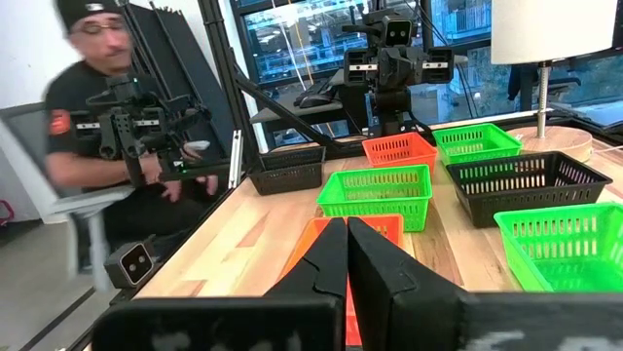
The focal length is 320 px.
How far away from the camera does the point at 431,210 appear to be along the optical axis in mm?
464

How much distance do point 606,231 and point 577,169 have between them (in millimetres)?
122

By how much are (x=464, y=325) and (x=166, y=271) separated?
0.481 metres

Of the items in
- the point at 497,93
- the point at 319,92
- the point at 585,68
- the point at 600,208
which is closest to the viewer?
the point at 600,208

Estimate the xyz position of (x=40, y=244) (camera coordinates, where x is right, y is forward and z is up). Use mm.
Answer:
(-2152, 2424, -531)

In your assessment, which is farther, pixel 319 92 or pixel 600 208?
pixel 319 92

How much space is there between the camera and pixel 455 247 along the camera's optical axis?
1.240 ft

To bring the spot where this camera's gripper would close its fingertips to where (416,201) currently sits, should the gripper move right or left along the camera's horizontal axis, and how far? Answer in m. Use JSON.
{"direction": "right", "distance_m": 0.110}

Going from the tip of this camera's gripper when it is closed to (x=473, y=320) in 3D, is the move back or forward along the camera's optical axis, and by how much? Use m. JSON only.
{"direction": "back", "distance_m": 0.074}

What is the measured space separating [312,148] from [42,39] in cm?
250.6

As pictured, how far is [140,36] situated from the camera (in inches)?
92.25

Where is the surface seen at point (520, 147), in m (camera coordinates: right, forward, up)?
(0.311, 0.484, 0.043)

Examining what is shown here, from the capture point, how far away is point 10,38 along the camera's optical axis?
7.042 feet

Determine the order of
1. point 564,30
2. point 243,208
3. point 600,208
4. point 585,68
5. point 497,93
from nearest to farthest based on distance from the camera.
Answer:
point 600,208 → point 564,30 → point 243,208 → point 585,68 → point 497,93

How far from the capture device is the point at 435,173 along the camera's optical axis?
1.895 ft

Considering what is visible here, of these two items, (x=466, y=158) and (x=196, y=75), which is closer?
(x=466, y=158)

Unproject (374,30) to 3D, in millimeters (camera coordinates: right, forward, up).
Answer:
(103, 583, 267)

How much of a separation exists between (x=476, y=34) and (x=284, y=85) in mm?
2033

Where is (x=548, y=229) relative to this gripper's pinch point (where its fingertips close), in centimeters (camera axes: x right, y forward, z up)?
(22.2, 20.8, -3.6)

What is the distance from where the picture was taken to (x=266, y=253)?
1.437 ft

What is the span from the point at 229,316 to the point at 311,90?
1.316 metres

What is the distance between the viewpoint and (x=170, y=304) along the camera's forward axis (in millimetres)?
35

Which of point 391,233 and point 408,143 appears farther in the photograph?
point 408,143

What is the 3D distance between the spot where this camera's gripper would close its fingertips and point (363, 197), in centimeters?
41.4

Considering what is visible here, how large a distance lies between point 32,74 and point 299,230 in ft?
9.091

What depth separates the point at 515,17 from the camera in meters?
0.476

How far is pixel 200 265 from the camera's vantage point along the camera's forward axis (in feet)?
1.443
